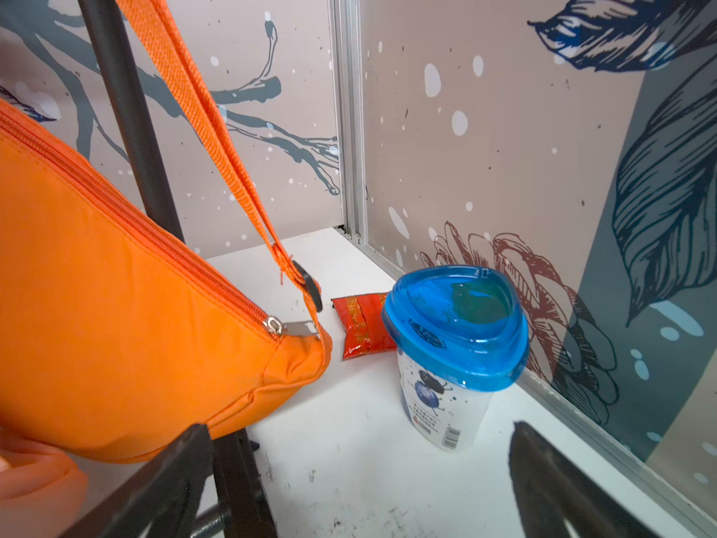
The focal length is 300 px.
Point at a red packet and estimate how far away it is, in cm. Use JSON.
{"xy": [359, 309], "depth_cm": 33.9}
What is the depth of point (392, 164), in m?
0.468
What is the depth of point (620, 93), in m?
0.194
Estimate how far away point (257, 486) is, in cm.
19.4
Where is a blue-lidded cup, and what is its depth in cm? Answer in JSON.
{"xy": [452, 312], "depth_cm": 22.5}
